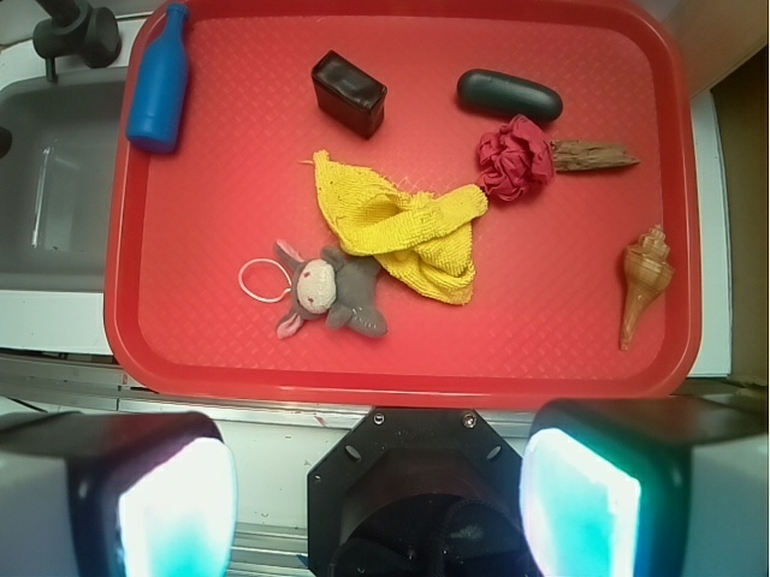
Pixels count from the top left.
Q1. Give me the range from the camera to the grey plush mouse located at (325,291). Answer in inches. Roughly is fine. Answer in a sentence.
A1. In camera coordinates, the grey plush mouse located at (325,291) has a depth of 10 in.

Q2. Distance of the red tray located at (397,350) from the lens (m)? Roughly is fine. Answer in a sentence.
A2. The z-distance from the camera to the red tray located at (397,350) is 0.29 m.

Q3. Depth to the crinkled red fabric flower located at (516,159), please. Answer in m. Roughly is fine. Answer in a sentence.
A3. The camera is separated from the crinkled red fabric flower located at (516,159) by 0.26 m.

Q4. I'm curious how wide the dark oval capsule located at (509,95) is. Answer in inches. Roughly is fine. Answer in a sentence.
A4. The width of the dark oval capsule located at (509,95) is 1 in.

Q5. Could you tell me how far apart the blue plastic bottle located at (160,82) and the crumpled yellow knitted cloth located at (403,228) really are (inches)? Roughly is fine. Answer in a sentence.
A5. The Euclidean distance from the blue plastic bottle located at (160,82) to the crumpled yellow knitted cloth located at (403,228) measures 8 in.

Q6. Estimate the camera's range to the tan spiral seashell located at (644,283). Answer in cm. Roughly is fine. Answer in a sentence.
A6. In this image, the depth of the tan spiral seashell located at (644,283) is roughly 26 cm.

